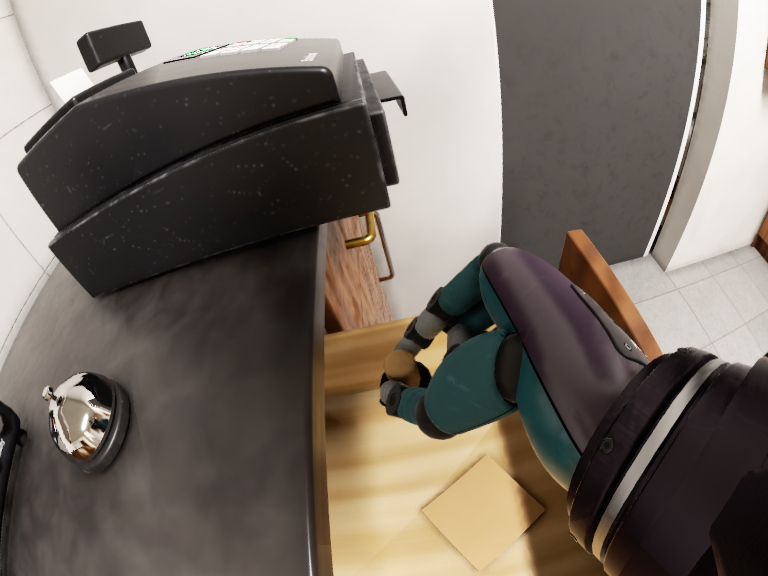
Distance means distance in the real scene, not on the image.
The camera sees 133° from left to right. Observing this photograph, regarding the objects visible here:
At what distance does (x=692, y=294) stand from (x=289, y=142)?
1661 millimetres

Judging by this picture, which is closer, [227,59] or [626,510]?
[626,510]

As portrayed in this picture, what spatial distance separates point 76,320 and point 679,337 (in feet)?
5.58

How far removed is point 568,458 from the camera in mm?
62

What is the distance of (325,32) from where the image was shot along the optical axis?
481 mm

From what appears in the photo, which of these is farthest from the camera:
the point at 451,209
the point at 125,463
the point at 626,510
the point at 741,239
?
the point at 741,239

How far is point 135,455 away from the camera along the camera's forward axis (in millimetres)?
166

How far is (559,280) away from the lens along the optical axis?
0.10m

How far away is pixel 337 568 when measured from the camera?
0.25 m

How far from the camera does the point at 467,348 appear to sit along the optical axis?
10.3cm

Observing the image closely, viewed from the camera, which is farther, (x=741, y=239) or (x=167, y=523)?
(x=741, y=239)

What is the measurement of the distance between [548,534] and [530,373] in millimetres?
294

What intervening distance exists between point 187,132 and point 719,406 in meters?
0.31

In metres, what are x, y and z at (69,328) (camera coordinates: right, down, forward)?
(-0.409, 0.053, 0.288)

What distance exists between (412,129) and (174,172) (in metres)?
0.55

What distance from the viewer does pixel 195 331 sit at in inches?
9.19

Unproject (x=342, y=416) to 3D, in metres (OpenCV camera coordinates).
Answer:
(-0.049, 0.153, 0.370)

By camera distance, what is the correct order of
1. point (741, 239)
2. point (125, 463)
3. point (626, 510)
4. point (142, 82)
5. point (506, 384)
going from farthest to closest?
point (741, 239) → point (142, 82) → point (125, 463) → point (506, 384) → point (626, 510)

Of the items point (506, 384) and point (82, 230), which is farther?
point (82, 230)

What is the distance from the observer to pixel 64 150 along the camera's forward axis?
18.3cm

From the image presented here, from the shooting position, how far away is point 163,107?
0.19 meters

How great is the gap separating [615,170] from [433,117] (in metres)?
0.72

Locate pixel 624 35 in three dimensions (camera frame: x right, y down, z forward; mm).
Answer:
(662, -695, 543)
